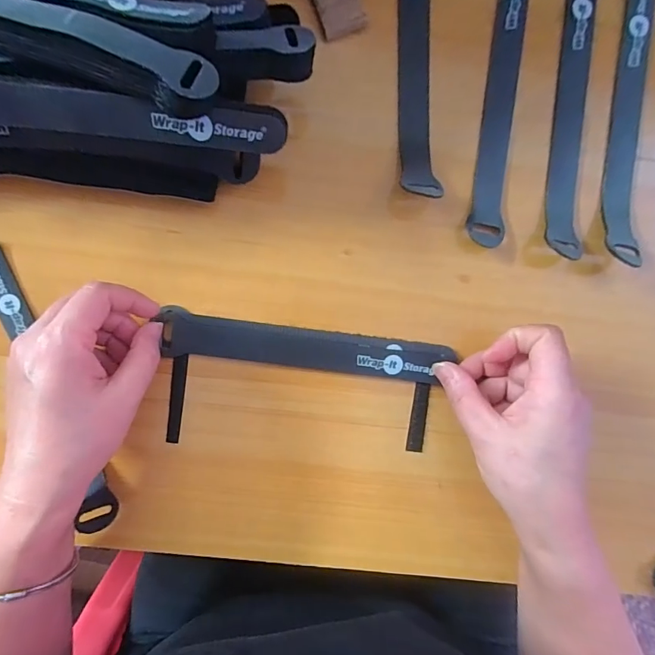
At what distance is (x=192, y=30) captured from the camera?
0.218 meters

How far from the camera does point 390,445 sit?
0.285 metres

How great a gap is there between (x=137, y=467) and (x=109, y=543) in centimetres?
5.5

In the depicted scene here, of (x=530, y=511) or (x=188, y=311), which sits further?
(x=188, y=311)

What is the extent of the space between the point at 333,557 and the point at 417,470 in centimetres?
8.3

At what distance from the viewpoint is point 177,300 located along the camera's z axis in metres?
0.273

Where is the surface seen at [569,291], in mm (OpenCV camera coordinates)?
(166, -22, 313)

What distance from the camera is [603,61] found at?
1.054 ft

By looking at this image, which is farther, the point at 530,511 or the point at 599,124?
the point at 599,124

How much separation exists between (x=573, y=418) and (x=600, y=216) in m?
0.153

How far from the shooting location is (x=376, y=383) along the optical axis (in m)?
0.284

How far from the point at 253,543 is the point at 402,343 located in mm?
170

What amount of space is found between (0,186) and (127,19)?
0.139 m

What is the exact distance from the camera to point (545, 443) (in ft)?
0.764

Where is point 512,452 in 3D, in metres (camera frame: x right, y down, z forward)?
(0.101, 0.071, 0.238)

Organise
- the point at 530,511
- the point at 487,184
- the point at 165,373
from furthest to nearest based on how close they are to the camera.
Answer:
the point at 487,184, the point at 165,373, the point at 530,511

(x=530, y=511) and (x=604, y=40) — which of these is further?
(x=604, y=40)

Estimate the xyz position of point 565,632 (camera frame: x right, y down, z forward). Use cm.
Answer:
(13.8, 18.0, 24.2)

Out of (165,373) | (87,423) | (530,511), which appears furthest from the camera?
(165,373)

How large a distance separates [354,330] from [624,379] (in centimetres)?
20.4

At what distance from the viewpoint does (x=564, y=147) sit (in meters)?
0.313

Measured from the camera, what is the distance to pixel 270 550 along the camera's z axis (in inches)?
10.87

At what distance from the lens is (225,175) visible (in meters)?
0.265
